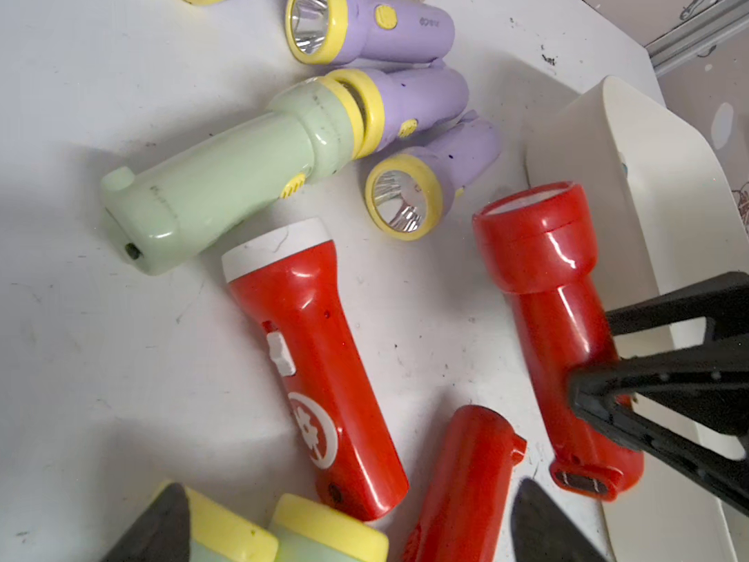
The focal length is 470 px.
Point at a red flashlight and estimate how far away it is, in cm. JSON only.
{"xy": [279, 271], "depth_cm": 18.1}
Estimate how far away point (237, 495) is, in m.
0.187
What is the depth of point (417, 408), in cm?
25.4
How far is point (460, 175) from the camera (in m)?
0.279
